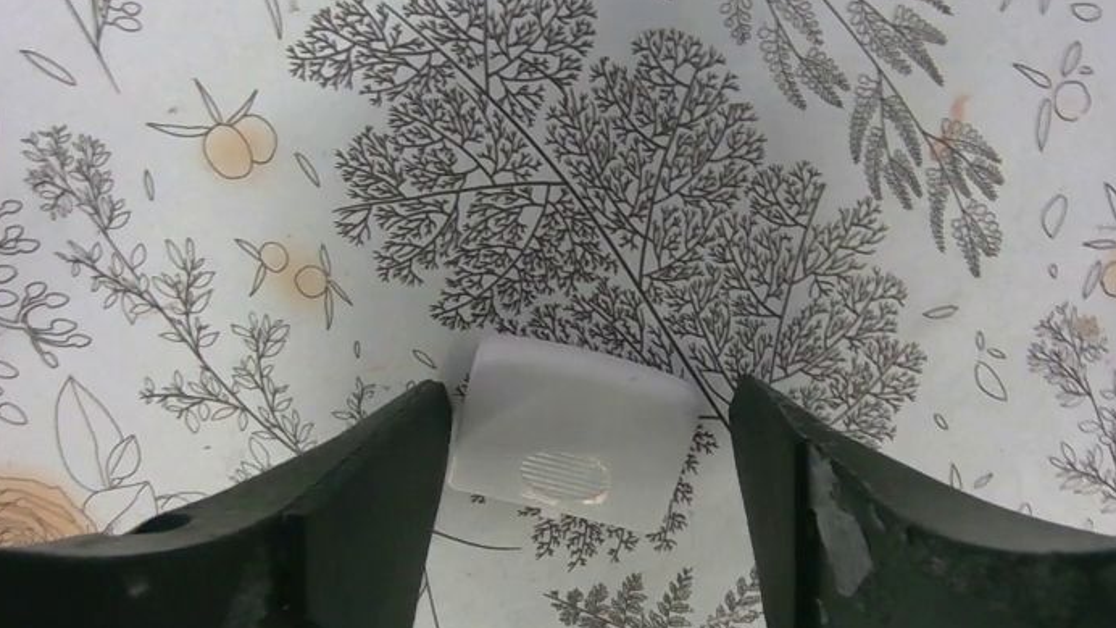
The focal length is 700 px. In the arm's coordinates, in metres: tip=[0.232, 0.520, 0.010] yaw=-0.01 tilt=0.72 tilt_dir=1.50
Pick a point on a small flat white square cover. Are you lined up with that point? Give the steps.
Small flat white square cover: at (573, 431)
Going straight down, the gripper lands at: (589, 395)
Gap right in the image: about -0.004 m
Gap up in the image: about -0.007 m
Image right, in the arm's axes = (cos(yaw), sin(yaw)) = (cos(-0.01), sin(-0.01)) = (1.000, -0.010)
Image up, in the arm's axes = (-sin(yaw), cos(yaw)) = (0.010, 1.000)
Move = gap right * image right + gap up * image up = -0.004 * (1.000, -0.010) + (-0.007) * (0.010, 1.000) = (-0.004, -0.007) m
New position = tip + move = (0.232, 0.520) + (-0.004, -0.007) = (0.228, 0.513) m
Length of the move = sqrt((-0.004)^2 + (-0.007)^2) = 0.008 m
Lined up (within 0.02 m)? 0.008 < 0.02, so yes
